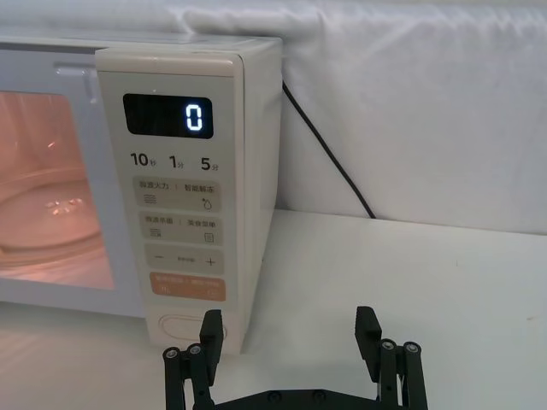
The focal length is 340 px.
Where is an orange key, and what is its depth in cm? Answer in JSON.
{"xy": [187, 285], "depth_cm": 25.5}
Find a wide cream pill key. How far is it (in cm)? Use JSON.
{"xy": [184, 328], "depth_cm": 27.9}
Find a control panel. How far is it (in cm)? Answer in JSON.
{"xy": [184, 180], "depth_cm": 21.3}
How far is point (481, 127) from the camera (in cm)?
44.3
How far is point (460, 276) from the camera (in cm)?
42.1
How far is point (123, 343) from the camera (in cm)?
31.4
